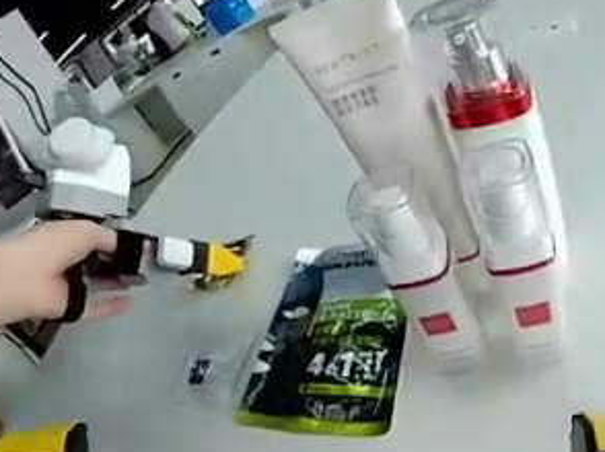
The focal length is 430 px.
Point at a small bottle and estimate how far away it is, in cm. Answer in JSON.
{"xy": [394, 218], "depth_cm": 16.0}
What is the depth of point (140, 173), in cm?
343.1
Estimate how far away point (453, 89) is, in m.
0.17
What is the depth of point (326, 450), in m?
0.22
